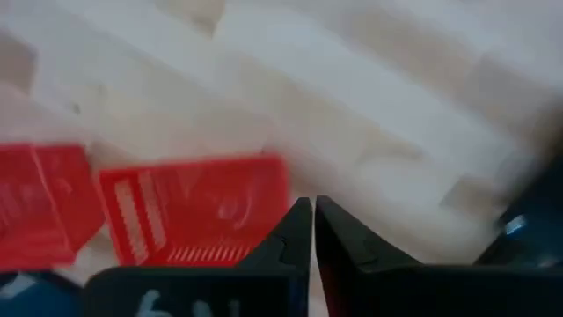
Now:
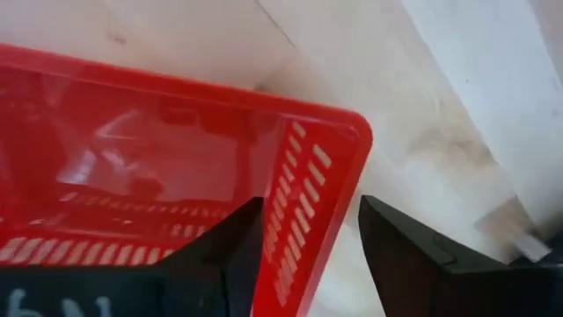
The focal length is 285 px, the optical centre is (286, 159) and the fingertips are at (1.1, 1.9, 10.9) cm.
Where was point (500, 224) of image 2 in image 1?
[468, 200]
